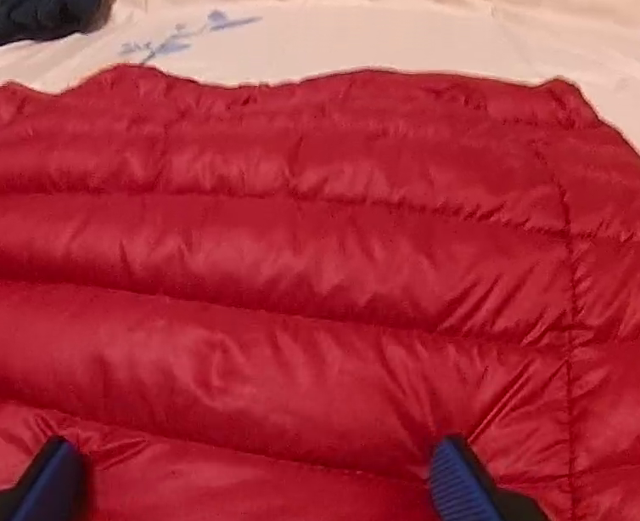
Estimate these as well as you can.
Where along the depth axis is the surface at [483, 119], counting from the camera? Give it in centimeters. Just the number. 19.8
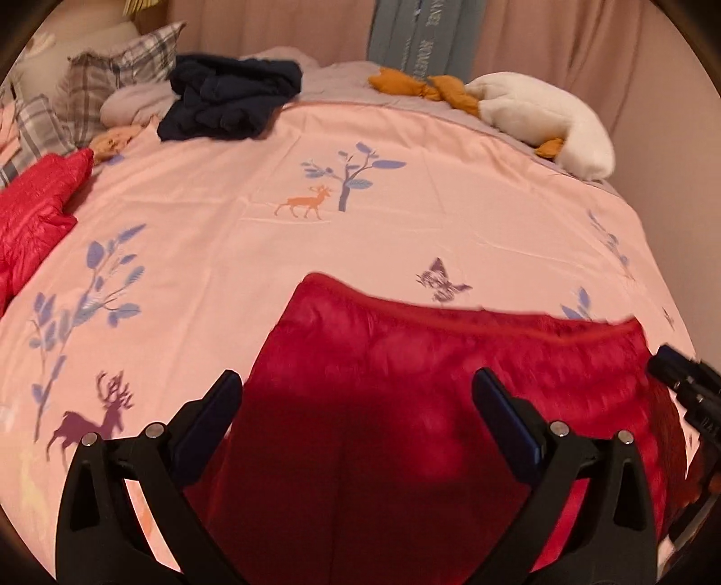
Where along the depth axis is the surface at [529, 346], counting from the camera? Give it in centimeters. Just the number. 15.0
